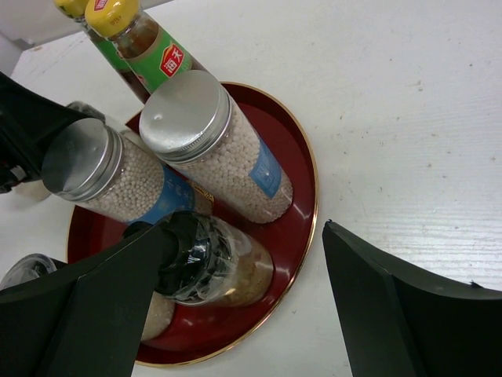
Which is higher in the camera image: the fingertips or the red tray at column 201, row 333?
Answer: the fingertips
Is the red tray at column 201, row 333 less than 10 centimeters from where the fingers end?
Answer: no
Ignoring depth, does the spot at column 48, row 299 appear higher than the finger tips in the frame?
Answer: no
